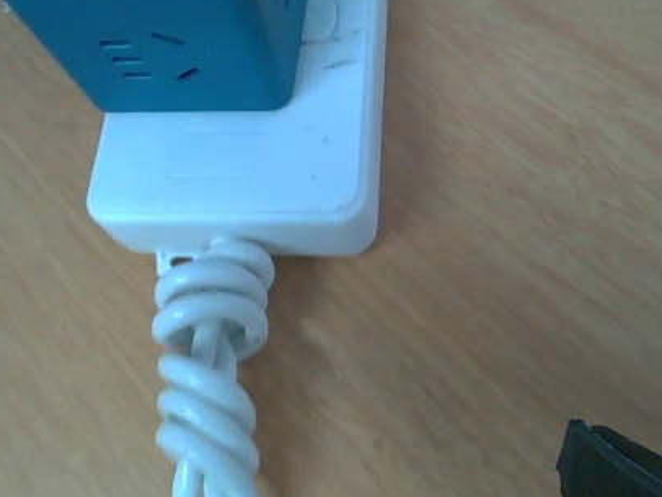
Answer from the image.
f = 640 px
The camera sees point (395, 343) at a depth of 17.5 cm.
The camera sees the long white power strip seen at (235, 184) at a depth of 16.4 cm.
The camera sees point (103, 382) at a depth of 18.4 cm.
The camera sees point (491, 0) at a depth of 20.7 cm.
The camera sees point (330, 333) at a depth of 17.9 cm.
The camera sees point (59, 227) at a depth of 20.5 cm.
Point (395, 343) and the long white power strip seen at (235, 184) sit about 6.0 cm from each other.
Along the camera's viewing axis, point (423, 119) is 19.7 cm out.
